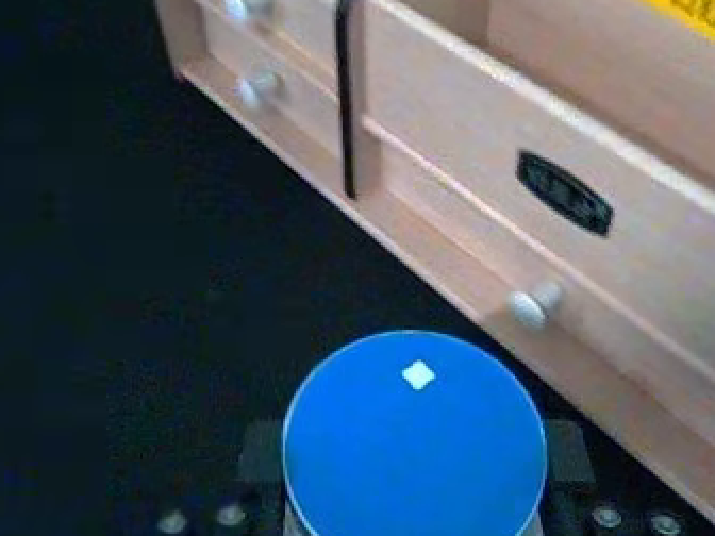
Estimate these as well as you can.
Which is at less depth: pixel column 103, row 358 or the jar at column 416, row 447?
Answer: The jar at column 416, row 447, I think.
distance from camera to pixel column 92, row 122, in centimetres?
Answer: I'd say 34.0 centimetres.
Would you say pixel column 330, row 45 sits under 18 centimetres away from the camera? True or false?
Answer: False
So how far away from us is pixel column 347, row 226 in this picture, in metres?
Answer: That's 0.302 metres.
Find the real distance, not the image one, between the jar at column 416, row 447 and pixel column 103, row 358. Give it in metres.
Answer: Roughly 0.148 metres.
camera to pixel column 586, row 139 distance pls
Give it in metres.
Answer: The camera is 0.196 metres from pixel column 586, row 139.
